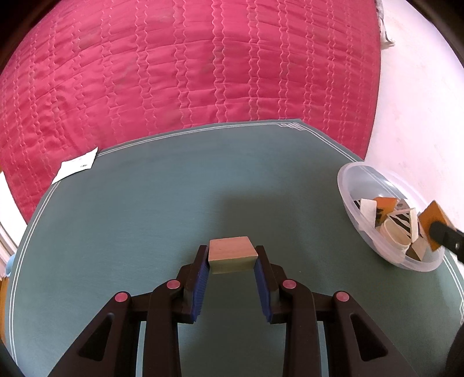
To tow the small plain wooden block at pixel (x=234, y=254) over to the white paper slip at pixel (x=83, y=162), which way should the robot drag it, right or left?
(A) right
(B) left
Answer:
B
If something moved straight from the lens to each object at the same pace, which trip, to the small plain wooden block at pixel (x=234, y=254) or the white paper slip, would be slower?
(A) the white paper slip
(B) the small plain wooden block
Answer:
A
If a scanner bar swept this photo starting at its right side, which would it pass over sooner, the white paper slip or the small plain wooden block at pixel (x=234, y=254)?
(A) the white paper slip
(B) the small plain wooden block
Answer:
B
